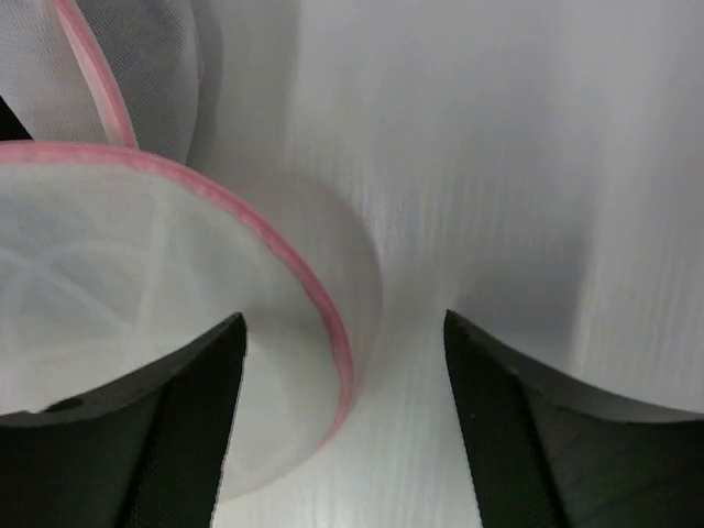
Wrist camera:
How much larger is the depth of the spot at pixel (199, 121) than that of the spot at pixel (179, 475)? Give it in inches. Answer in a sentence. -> The spot at pixel (199, 121) is farther from the camera than the spot at pixel (179, 475) by 3.1 inches.
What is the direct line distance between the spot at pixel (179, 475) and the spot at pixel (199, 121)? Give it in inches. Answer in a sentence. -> The spot at pixel (179, 475) and the spot at pixel (199, 121) are 5.2 inches apart.
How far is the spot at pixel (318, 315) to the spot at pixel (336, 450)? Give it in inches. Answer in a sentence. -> The direct distance between the spot at pixel (318, 315) and the spot at pixel (336, 450) works out to 2.2 inches.
